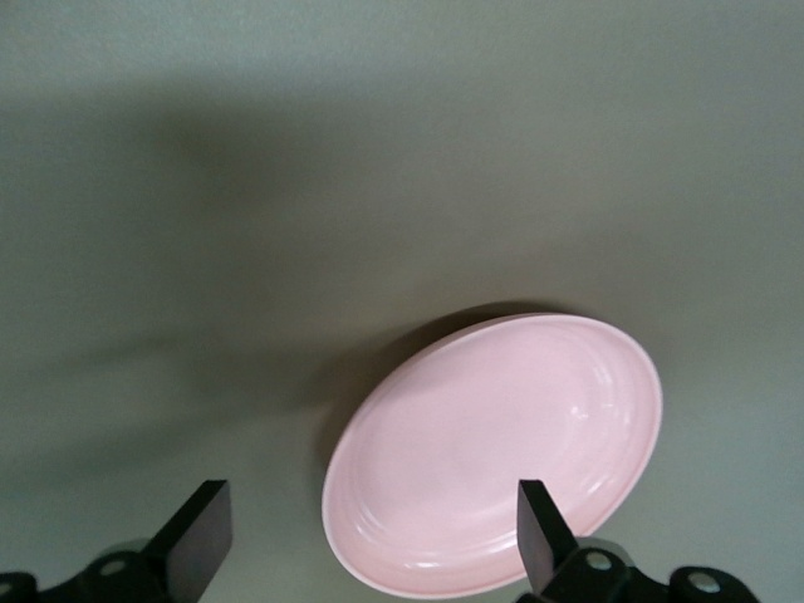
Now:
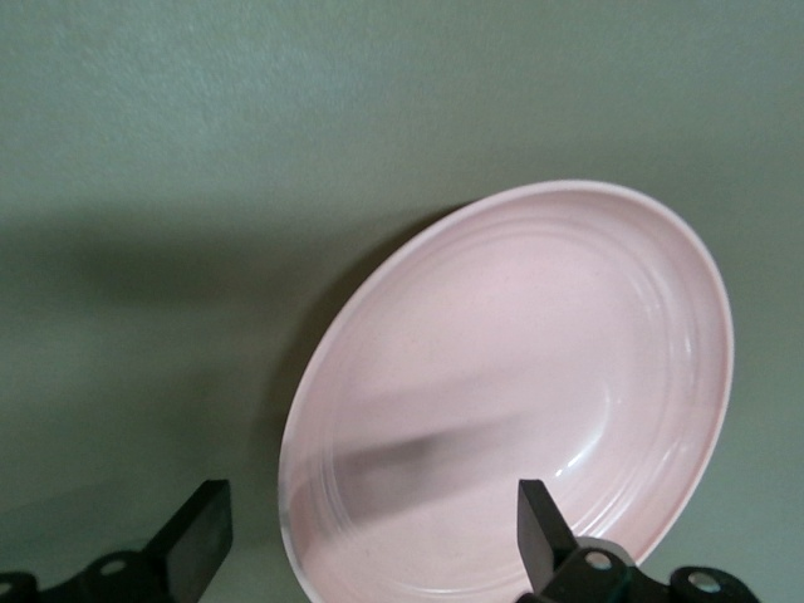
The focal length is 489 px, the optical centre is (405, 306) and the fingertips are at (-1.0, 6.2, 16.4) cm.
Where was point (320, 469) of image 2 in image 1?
[348, 481]
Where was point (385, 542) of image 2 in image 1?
[394, 523]
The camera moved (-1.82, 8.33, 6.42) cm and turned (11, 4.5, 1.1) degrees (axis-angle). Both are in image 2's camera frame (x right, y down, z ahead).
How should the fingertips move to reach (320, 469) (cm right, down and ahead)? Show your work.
Match in image 1: (348, 481)
Lens distortion: small
Corrected for the turn = (348, 481) rotated by (-11, -4.5, -1.1) degrees = (306, 601)
Parallax in y = 601 - 469 = 132 px
Pixels from centre = 601 - 306 = 295 px
Depth = (focal length * move down - pixels from centre * move ahead) / parallax = (489 * 8.33 - 295 * 6.42) / 132 = (4073.37 - 1893.9) / 132 = 2179.47 / 132 = 16.5 cm
Right of the camera = (x - centre x) * depth / focal length = (320 - 405) * 16.5 / 489 = -2.9 cm
Down from the camera = (y - centre y) * depth / focal length = (469 - 306) * 16.5 / 489 = 5.5 cm
From the fingertips = (right, down, depth) - fingertips = (-2.9, 5.5, 16.5) - (-1.0, 6.2, 16.4) = (-1.9, -0.7, 0.1) cm
Between the fingers? yes
